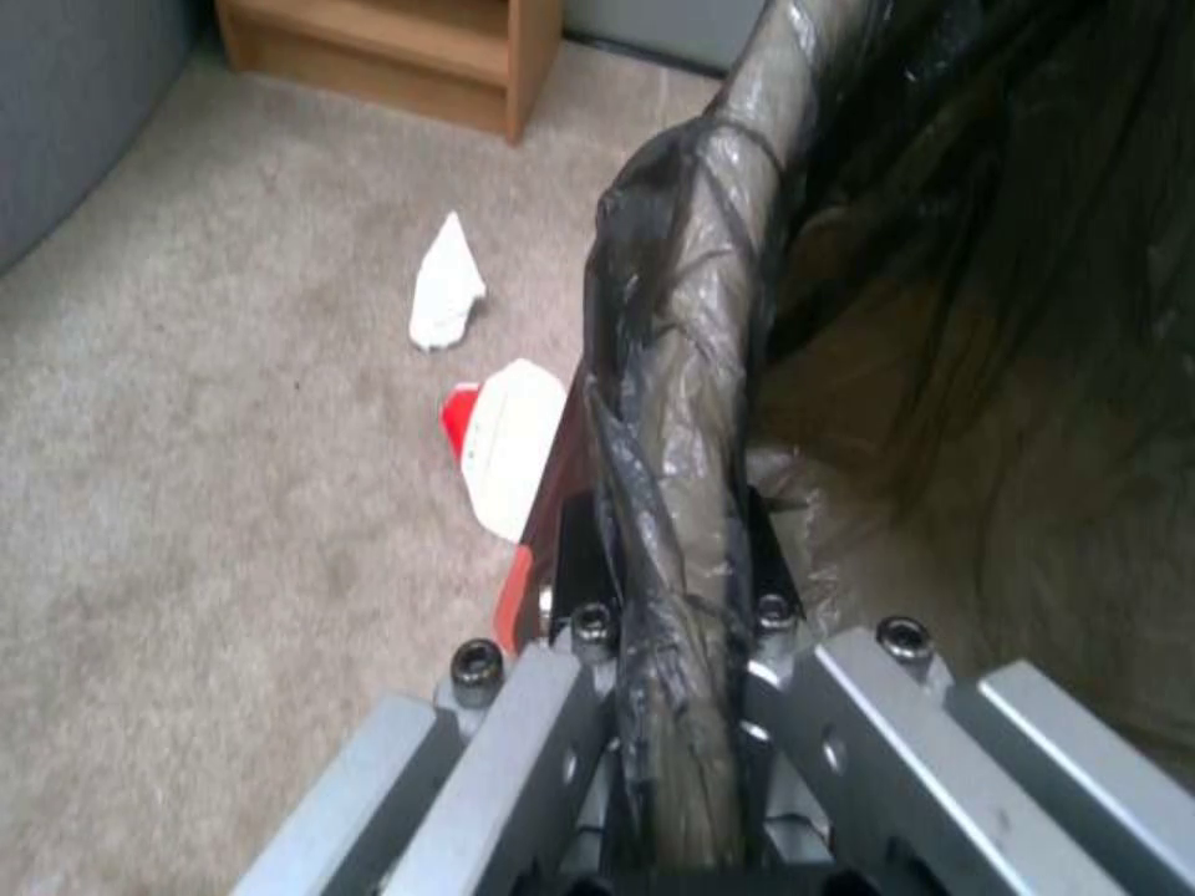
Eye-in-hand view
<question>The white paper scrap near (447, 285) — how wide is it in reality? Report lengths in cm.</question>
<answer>6.5</answer>
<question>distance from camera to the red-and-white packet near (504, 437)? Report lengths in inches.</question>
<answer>19.5</answer>
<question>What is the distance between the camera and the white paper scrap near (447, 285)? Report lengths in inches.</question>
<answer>24.3</answer>
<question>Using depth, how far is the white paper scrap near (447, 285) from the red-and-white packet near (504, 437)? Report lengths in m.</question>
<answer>0.186</answer>
